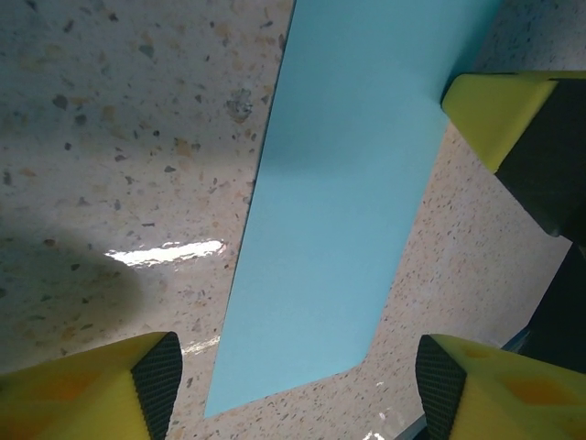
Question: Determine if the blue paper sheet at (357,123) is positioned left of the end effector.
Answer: no

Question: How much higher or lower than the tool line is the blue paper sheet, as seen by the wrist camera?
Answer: up: 4.6 cm

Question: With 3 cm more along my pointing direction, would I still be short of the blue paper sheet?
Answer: yes

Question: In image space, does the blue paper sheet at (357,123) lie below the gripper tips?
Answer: no

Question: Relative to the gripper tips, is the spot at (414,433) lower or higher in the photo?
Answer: lower

